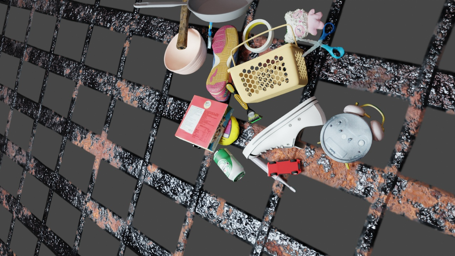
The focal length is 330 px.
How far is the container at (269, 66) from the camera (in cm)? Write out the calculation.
Opposite edges: (232, 80), (303, 51)
Physical size across the view ~ 20.4 cm
Size in the image = sqrt((303 - 232)**2 + (80 - 51)**2) = 77 px
Depth = focal length * physical size / size in the image = 330 * 20.4 / 77 = 87.4 cm
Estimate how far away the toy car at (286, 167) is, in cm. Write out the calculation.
Opposite edges: (267, 169), (300, 166)
Physical size across the view ~ 8.9 cm
Size in the image = sqrt((300 - 267)**2 + (169 - 166)**2) = 33 px
Depth = focal length * physical size / size in the image = 330 * 8.9 / 33 = 89.0 cm
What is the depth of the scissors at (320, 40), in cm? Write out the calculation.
Opposite edges: (297, 40), (335, 26)
Physical size across the view ~ 10.3 cm
Size in the image = sqrt((335 - 297)**2 + (40 - 26)**2) = 40 px
Depth = focal length * physical size / size in the image = 330 * 10.3 / 40 = 85.0 cm
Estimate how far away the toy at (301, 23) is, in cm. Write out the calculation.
Opposite edges: (286, 26), (323, 26)
Physical size across the view ~ 9.9 cm
Size in the image = 323 - 286 = 37 px
Depth = focal length * physical size / size in the image = 330 * 9.9 / 37 = 88.3 cm
